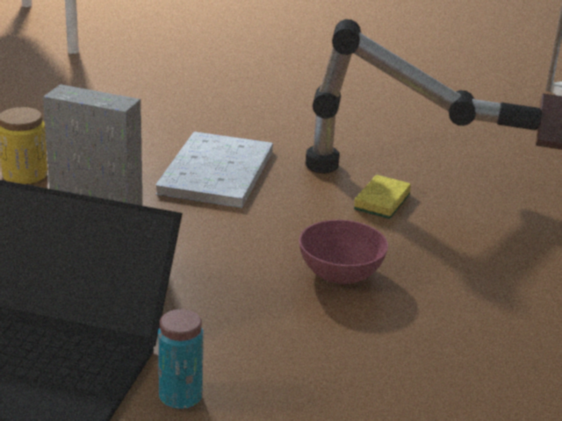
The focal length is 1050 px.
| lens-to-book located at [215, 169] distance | 7 ft. |
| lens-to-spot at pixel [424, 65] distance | 9 ft. |
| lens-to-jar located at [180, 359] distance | 5 ft. |
